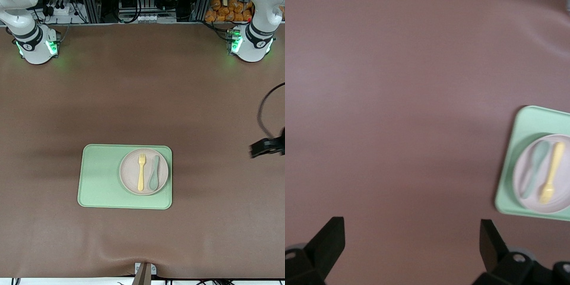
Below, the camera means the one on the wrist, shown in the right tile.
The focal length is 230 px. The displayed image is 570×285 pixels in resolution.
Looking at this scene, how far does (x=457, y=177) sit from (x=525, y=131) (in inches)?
7.53

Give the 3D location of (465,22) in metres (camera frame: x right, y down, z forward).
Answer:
(0.081, -0.253, 0.486)

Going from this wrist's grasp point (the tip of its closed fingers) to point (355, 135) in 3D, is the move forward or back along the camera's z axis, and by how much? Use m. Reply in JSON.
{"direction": "forward", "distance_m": 0.326}

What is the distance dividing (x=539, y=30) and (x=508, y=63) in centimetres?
10.0

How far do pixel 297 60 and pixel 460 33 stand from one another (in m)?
0.337

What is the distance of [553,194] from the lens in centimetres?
56.7

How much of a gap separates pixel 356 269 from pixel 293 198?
222mm

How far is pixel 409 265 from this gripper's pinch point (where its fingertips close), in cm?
45.9

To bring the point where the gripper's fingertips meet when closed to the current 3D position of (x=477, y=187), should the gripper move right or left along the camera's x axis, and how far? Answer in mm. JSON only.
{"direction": "right", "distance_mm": 129}

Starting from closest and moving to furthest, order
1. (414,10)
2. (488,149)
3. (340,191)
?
(414,10)
(340,191)
(488,149)

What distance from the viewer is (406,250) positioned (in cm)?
54.8

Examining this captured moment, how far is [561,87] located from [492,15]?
23.2 cm

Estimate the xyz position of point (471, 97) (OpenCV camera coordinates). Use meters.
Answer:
(0.097, -0.099, 0.513)

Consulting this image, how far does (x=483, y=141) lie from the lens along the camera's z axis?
53.3 cm

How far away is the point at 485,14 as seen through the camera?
48.9cm

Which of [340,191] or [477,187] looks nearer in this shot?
[340,191]

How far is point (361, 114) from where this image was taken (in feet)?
1.592

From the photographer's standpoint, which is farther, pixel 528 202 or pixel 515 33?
pixel 528 202

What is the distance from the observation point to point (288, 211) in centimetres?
49.5

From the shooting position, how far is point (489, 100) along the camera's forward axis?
0.520m

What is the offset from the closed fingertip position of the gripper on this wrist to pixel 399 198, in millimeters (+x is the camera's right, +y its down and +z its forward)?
(-54, 64, 362)

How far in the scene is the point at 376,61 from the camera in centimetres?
47.3

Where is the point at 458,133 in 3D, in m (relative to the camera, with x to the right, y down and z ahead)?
(0.069, -0.019, 0.521)

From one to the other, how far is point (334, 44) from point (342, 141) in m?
0.195

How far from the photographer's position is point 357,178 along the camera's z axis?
0.505m

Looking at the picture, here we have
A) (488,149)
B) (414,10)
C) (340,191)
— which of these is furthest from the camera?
(488,149)

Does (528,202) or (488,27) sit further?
(528,202)
